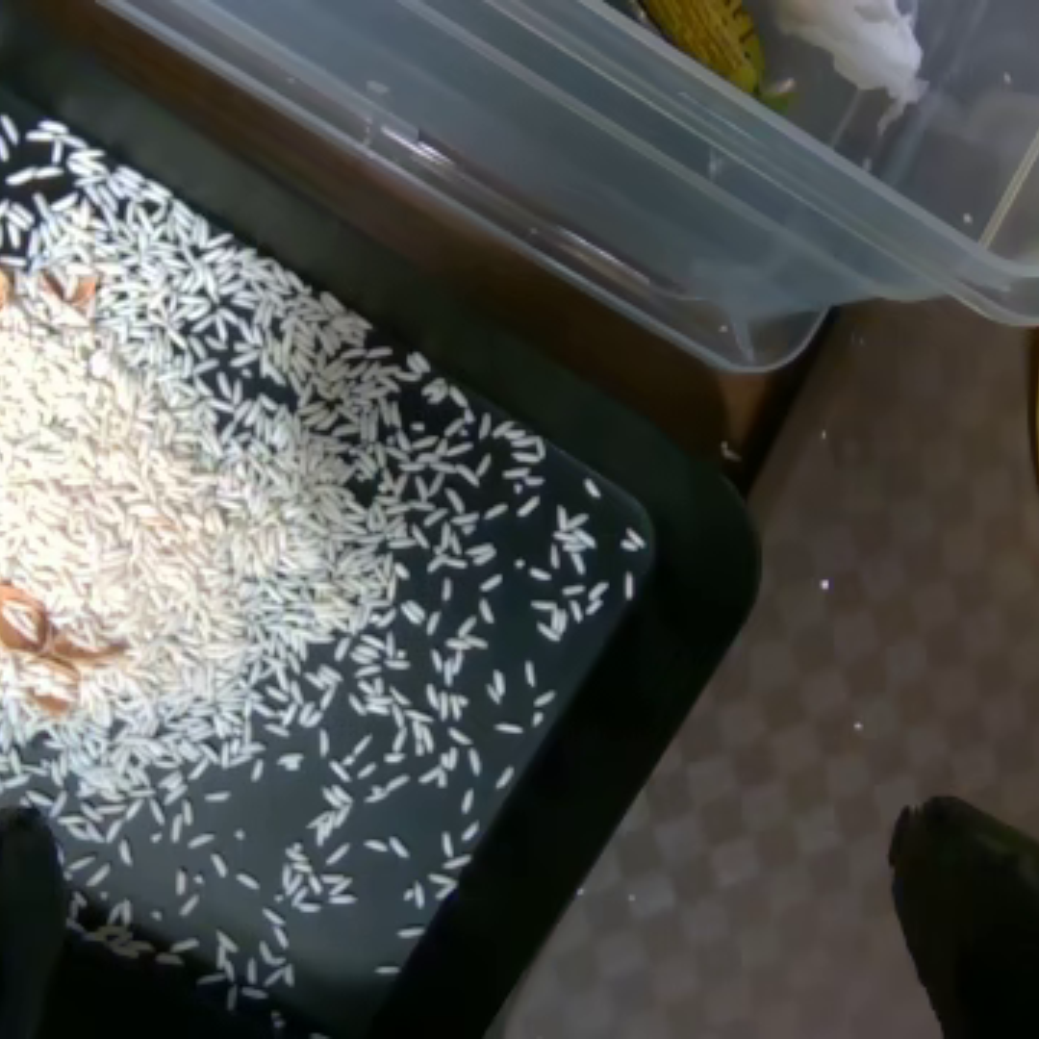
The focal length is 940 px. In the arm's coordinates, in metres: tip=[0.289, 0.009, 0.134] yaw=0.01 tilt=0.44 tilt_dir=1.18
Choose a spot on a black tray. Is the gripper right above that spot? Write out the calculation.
Black tray: at (570, 798)
Going straight down, the gripper lands at: (367, 626)
Error right in the image: about 0.050 m
Error up in the image: about -0.042 m
Image right, in the arm's axes = (cos(yaw), sin(yaw)) = (cos(0.01), sin(0.01)) = (1.000, 0.010)
Image up, in the arm's axes = (-sin(yaw), cos(yaw)) = (-0.010, 1.000)
Move = error right * image right + error up * image up = 0.050 * (1.000, 0.010) + (-0.042) * (-0.010, 1.000) = (0.050, -0.042) m
New position = tip + move = (0.289, 0.009) + (0.050, -0.042) = (0.339, -0.033) m
Length of the move = sqrt(0.050^2 + (-0.042)^2) = 0.065 m
Lined up (within 0.02 m)? 0.065 >= 0.02, so no
